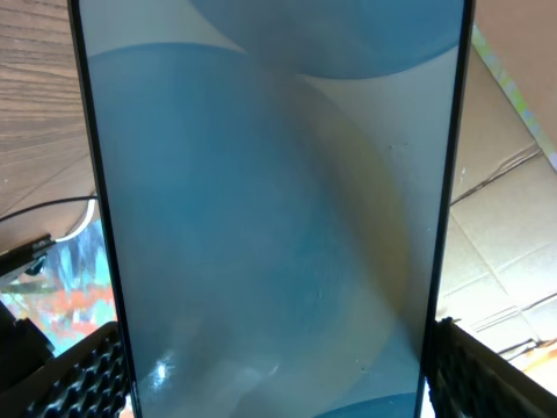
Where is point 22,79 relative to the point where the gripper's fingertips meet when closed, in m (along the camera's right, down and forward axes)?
(-0.151, -0.112, 0.126)

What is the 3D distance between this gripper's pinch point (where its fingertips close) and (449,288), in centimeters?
93.4

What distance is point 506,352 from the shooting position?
932mm

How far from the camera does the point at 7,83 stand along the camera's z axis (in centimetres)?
21.5

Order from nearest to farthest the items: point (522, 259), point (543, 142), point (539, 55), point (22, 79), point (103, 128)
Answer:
point (103, 128) → point (22, 79) → point (539, 55) → point (543, 142) → point (522, 259)

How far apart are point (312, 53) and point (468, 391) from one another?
6.8 centimetres

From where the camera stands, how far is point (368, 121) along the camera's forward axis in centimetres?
7.2

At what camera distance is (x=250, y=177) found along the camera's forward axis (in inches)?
2.92

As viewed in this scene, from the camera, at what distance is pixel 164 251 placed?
0.258ft

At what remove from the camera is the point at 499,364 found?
0.230ft

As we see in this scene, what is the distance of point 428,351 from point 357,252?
30 millimetres

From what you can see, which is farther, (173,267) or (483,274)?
(483,274)

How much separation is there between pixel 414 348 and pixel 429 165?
0.043 meters

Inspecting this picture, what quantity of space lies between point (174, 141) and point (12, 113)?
238 mm

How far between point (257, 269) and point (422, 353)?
4.4cm

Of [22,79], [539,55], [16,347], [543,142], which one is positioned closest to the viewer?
[22,79]

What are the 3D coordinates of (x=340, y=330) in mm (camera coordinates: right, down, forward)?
(14, 27, 85)

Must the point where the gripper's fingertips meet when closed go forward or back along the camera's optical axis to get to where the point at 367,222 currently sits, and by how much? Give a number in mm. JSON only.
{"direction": "back", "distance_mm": 17}

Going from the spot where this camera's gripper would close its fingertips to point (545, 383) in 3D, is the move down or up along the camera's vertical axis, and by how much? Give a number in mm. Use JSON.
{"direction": "down", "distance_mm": 394}

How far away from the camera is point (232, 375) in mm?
88

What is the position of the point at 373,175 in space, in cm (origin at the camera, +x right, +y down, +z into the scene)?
(1.9, -0.7, 7.5)

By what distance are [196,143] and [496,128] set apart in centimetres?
88.3

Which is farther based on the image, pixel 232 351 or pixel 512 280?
pixel 512 280

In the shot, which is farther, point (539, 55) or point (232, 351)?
point (539, 55)

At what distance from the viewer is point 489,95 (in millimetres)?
786

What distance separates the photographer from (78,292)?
117.6 cm

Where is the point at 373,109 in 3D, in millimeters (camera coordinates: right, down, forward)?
(18, -19, 71)
